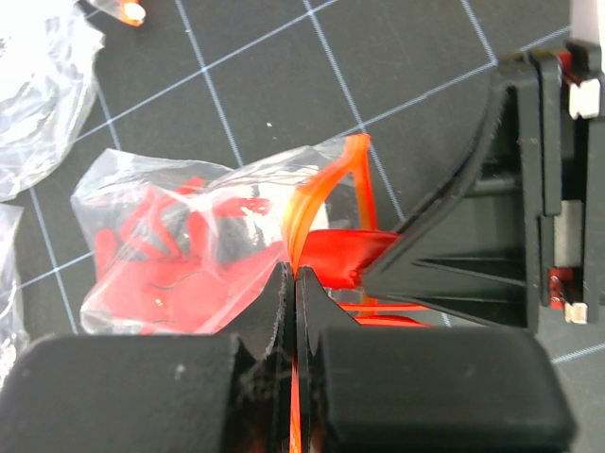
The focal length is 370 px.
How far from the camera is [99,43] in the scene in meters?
0.31

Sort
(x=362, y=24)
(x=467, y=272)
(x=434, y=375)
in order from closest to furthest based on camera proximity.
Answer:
(x=434, y=375), (x=467, y=272), (x=362, y=24)

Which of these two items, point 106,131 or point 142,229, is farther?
point 106,131

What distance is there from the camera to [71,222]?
34.7cm

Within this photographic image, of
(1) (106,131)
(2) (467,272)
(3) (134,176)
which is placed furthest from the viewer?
(1) (106,131)

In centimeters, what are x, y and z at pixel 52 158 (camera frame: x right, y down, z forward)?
(-23.1, -6.5, 33.8)

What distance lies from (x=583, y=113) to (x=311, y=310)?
0.316 feet

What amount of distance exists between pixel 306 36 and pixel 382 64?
6.8 centimetres

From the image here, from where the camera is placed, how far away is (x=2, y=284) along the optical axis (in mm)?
325

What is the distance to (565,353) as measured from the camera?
0.846 ft

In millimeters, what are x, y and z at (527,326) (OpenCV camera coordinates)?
(88, 39, 145)

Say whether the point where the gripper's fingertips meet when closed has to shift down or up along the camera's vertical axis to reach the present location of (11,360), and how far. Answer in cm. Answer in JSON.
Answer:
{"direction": "down", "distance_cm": 10.1}

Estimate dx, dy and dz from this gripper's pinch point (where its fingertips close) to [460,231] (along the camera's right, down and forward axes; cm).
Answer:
(6.8, -1.7, 0.3)

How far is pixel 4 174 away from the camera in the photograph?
1.137ft

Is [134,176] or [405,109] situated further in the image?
[134,176]

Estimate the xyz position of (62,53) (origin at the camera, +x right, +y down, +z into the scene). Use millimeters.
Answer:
(-213, -156, 326)

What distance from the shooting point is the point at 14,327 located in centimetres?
33.6

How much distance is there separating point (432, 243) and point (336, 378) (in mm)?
139

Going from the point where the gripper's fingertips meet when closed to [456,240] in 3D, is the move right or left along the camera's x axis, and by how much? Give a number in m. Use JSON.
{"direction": "right", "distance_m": 0.068}

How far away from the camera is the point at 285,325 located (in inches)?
3.55

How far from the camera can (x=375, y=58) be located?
29.4 centimetres

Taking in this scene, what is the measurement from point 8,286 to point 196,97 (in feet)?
0.78

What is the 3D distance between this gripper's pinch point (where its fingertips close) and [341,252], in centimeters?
5.2

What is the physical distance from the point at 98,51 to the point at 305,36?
201 millimetres

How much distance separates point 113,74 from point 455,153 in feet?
1.02

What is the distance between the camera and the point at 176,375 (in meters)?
0.03

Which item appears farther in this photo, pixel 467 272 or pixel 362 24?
pixel 362 24
